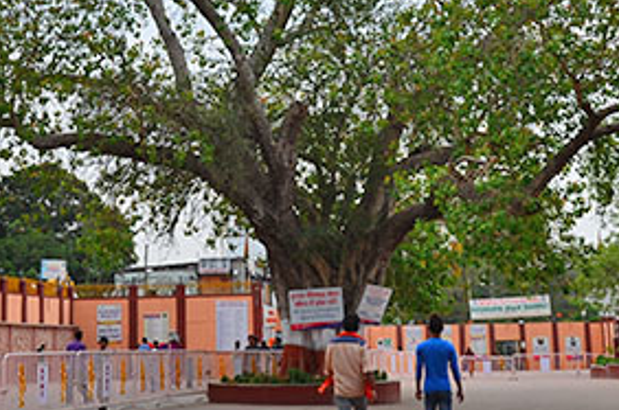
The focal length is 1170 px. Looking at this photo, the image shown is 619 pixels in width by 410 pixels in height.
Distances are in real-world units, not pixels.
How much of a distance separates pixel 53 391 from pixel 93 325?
27556mm

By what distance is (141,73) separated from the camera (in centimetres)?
2036

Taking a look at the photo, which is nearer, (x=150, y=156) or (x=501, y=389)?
(x=150, y=156)

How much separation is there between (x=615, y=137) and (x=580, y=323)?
3936cm

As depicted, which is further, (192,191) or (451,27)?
(192,191)

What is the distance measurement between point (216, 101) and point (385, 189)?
13.1ft

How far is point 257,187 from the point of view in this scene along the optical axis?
72.8 ft

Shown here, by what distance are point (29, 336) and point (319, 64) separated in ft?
73.0

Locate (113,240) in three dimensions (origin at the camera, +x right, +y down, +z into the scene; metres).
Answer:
(-3.91, 0.71, 23.13)

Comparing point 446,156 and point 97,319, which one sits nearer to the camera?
point 446,156

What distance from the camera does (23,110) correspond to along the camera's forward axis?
19813 mm

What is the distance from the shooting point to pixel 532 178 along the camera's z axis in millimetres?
19420

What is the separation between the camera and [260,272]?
5284 cm

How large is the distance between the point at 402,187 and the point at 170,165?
4381mm

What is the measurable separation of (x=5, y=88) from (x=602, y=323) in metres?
47.1

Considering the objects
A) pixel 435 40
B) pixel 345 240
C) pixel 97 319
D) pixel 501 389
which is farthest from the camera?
pixel 97 319

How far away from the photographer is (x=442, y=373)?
1177 cm

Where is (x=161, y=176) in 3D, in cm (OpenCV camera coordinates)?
(-292, -56, 2289)

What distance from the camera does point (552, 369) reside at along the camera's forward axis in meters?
56.8

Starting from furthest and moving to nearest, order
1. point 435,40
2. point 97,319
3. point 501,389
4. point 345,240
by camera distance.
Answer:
point 97,319 → point 501,389 → point 345,240 → point 435,40

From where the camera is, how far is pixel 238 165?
836 inches

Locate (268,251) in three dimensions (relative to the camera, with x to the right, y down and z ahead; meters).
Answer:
(-0.81, 0.90, 23.10)

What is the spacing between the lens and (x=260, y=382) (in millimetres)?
23603
